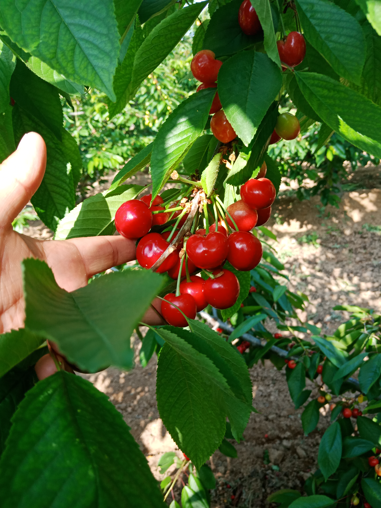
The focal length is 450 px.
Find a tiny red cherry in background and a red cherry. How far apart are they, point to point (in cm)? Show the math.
Tiny red cherry in background: at (205, 66), depth ≈ 24.8 cm
Red cherry: at (154, 252), depth ≈ 27.2 cm
Gap across the image ≈ 10.8 cm
Depth gap = 27.2 - 24.8 = 2.4 cm
Distance = √(gap across the image² + depth gap²) = √(10.8² + 2.4²) = 11.1 cm
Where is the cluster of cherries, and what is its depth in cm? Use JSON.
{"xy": [200, 248], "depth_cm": 24.9}
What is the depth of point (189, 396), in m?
0.231
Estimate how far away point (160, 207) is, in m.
0.300
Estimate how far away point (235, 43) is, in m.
0.250
